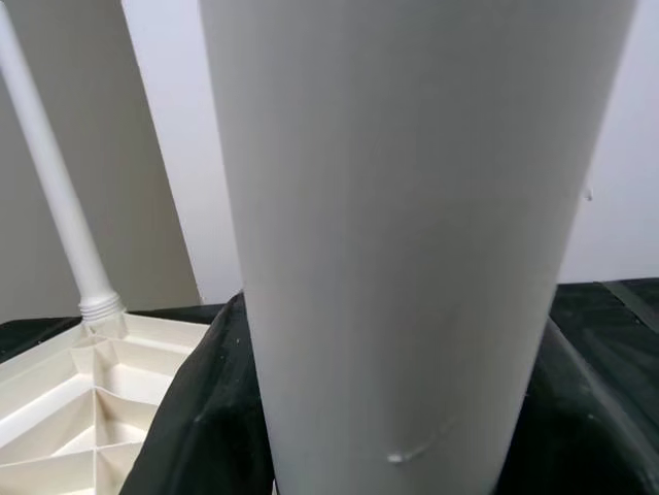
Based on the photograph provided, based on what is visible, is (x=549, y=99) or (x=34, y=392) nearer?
(x=549, y=99)

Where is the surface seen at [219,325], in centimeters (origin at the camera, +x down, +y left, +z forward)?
(1.4, 1.8, 7.0)

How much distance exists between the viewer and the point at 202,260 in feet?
1.837

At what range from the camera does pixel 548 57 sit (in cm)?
4.2

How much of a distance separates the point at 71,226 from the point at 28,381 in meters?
0.169

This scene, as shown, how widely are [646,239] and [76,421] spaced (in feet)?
1.844

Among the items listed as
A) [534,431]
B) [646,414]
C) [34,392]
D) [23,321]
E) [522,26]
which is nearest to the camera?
[522,26]

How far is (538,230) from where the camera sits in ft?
0.171

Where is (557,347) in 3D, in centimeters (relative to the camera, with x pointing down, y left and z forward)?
(1.7, -3.6, 6.6)

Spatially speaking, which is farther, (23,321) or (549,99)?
(23,321)

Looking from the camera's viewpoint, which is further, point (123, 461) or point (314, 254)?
point (123, 461)

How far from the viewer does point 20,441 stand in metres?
0.329

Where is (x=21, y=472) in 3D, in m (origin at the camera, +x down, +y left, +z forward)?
(0.164, 0.219, 0.296)

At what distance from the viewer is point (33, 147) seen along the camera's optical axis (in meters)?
0.451

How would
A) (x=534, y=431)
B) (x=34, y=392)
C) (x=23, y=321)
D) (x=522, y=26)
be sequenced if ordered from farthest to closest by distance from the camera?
(x=23, y=321) > (x=34, y=392) > (x=534, y=431) > (x=522, y=26)

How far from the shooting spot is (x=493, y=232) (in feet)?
0.163

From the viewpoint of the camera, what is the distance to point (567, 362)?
6.4 centimetres

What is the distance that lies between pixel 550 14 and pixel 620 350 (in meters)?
0.416

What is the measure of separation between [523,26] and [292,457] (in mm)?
62

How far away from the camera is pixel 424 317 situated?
2.07 inches

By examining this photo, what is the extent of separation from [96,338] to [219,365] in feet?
1.619

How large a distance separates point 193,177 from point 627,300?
514mm

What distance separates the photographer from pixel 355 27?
40mm
